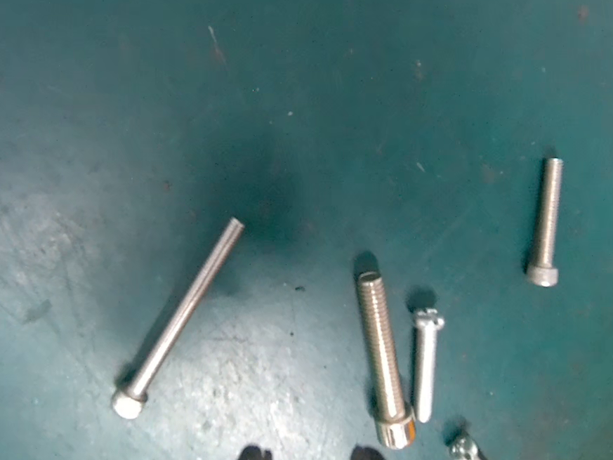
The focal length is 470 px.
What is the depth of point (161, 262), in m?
0.119
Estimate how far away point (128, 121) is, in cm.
11.1
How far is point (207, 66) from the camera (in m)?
0.112
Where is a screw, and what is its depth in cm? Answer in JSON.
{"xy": [392, 414], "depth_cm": 13.7}
